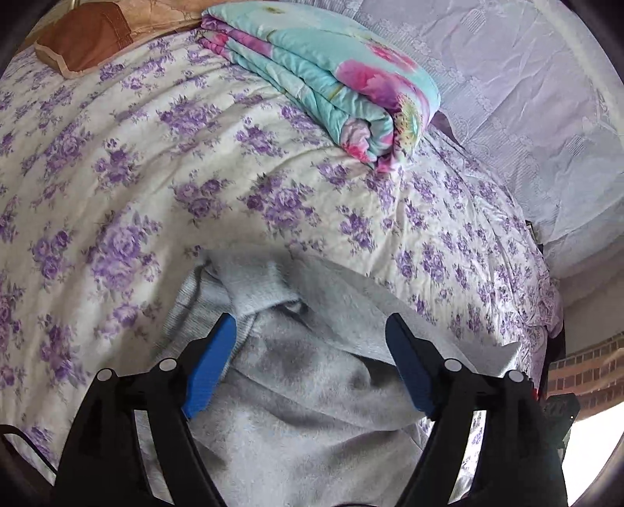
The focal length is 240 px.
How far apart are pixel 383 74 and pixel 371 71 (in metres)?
0.027

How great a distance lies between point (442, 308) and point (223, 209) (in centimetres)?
33.7

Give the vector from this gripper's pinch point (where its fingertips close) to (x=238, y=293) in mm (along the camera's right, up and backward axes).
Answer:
(-49, 9, -27)

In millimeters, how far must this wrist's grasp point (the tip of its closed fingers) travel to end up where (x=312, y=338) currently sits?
54

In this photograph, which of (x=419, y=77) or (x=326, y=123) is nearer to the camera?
(x=326, y=123)

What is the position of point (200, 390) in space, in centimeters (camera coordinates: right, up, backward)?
(-3.8, -4.7, -6.8)

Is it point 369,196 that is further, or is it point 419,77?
point 419,77

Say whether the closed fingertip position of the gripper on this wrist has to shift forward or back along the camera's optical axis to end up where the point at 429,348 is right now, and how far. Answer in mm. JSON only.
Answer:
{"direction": "back", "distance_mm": 51}

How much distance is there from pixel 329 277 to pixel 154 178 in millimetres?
175

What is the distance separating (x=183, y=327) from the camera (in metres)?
0.150

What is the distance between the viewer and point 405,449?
177 mm

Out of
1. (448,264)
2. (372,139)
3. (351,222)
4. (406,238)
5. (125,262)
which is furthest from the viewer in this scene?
(448,264)

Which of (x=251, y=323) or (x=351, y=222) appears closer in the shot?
(x=251, y=323)

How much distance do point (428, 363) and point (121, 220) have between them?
0.220m

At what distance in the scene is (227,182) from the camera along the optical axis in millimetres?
213

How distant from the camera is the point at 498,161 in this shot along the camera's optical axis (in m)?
0.501

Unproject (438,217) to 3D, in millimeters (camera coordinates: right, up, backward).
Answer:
(252, 74, -419)

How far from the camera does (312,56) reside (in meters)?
0.250

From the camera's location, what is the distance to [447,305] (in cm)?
34.0

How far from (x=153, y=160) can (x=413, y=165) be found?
0.457 m

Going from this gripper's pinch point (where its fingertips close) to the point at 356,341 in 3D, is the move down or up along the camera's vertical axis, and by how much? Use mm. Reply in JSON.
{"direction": "down", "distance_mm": 29}

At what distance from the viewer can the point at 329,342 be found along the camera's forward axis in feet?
0.569

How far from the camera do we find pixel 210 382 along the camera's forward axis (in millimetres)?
75

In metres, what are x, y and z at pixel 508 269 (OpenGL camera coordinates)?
(0.584, -0.043, -0.523)

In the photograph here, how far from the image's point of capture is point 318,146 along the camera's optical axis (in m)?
0.293

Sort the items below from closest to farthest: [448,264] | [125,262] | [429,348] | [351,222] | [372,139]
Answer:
[429,348] → [125,262] → [351,222] → [372,139] → [448,264]

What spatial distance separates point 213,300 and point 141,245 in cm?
7.5
